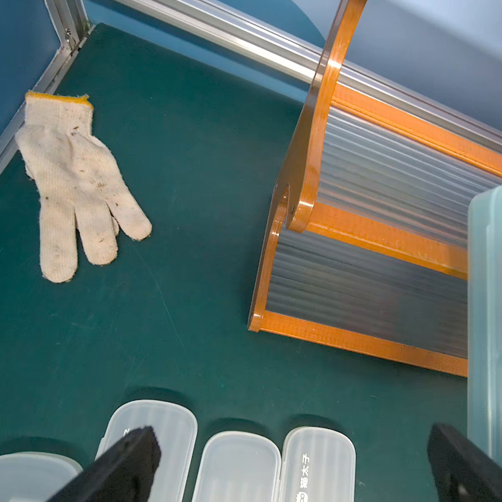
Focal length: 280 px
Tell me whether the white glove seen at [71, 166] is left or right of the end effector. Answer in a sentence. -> With respect to the fingers, the white glove seen at [71, 166] is located on the left.
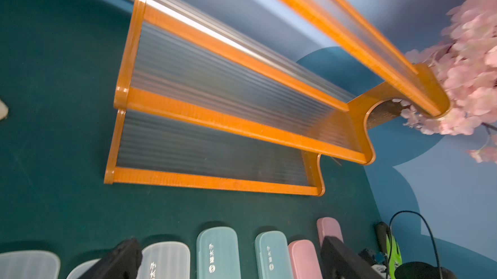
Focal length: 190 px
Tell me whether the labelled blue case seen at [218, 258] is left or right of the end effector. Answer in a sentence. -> With respect to the fingers, the labelled blue case seen at [218, 258] is located on the left.
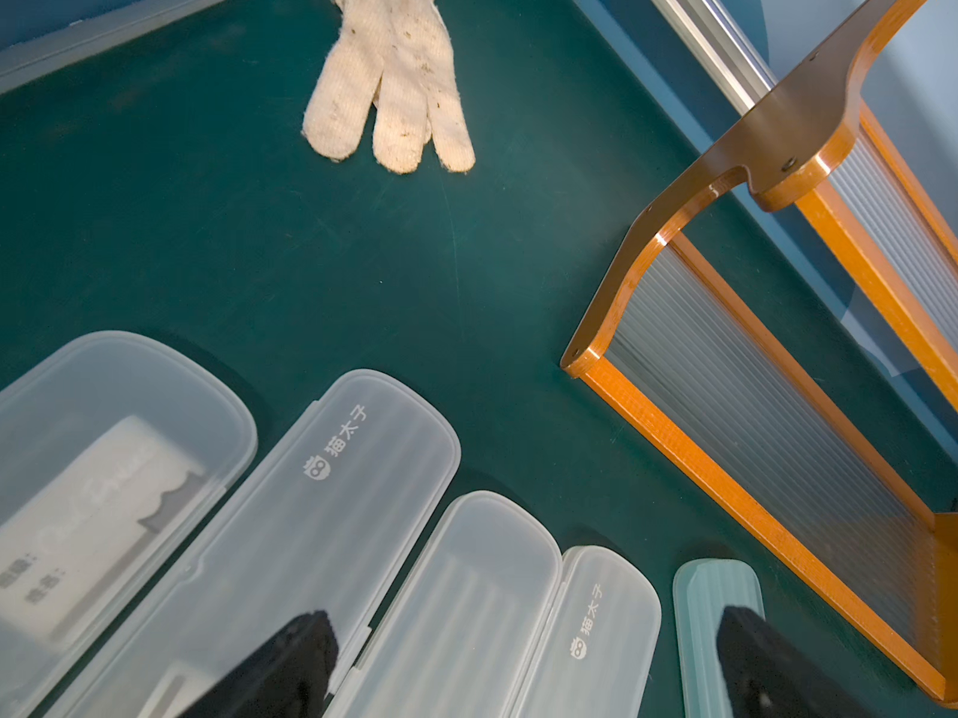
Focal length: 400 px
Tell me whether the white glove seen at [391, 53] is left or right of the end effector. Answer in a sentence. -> With respect to the fingers, the white glove seen at [391, 53] is located on the left.
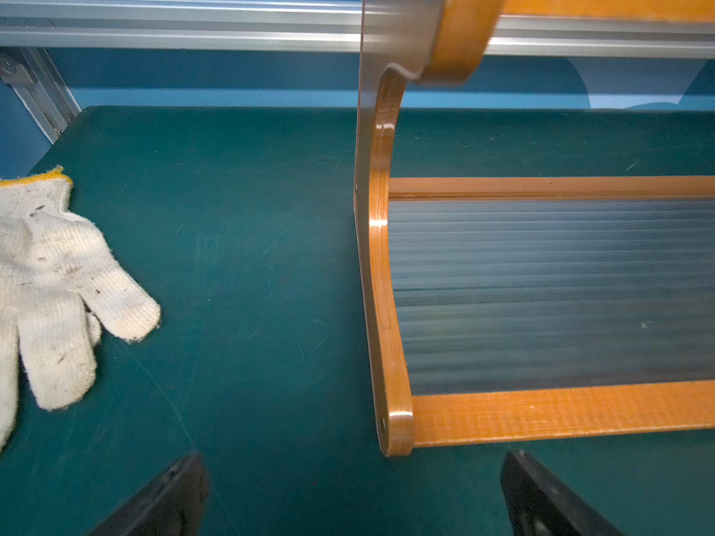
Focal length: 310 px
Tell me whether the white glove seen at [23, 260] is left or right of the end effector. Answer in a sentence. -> With respect to the fingers, the white glove seen at [23, 260] is located on the left.
